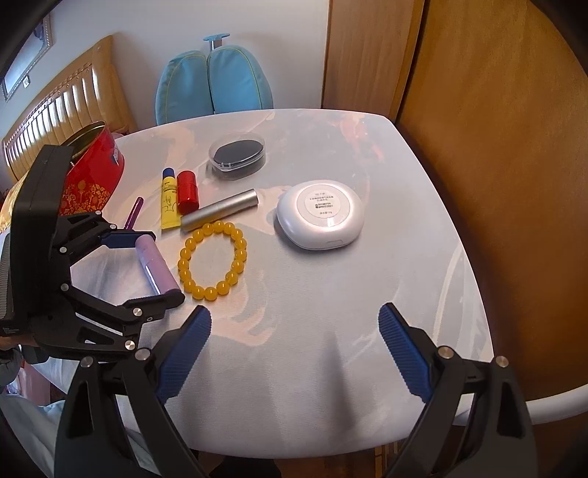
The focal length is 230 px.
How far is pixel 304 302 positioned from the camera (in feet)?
0.605

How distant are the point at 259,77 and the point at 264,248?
68.9 cm

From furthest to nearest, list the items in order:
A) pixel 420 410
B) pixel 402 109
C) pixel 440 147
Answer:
pixel 402 109 → pixel 440 147 → pixel 420 410

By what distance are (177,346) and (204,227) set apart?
157mm

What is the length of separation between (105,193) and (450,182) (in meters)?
0.519

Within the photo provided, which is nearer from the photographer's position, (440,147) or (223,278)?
(223,278)

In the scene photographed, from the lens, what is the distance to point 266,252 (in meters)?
0.209

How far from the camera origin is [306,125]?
1.096 feet

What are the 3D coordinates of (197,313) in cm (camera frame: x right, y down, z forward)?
(-5.0, 3.4, 10.2)

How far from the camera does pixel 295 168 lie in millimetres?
273

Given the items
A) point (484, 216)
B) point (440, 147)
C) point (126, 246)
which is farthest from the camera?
point (440, 147)

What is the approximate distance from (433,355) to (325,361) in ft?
0.351

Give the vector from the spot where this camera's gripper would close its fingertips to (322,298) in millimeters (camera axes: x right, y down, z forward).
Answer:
(21, 8, 57)

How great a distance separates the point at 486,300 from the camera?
8.01 inches

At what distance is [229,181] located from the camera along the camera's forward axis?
26.0 centimetres

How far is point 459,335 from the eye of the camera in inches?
6.42

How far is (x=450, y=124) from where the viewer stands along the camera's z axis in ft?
0.796

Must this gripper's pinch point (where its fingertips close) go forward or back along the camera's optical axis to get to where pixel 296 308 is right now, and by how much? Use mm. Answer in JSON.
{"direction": "forward", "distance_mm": 52}

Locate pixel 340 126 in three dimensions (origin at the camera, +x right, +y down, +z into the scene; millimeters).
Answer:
(74, -201, 338)

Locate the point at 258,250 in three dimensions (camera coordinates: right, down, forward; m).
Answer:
(-0.036, 0.004, 0.209)

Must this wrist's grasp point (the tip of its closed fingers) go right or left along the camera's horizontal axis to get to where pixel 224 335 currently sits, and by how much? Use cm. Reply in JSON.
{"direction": "left", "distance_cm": 6.0}

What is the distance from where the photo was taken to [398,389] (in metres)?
0.142

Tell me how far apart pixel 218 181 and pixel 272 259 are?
130 millimetres

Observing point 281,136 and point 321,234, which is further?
point 281,136

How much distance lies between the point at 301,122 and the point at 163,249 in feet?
0.955

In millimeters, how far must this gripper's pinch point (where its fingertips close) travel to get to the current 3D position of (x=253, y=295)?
68

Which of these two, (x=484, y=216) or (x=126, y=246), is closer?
(x=126, y=246)
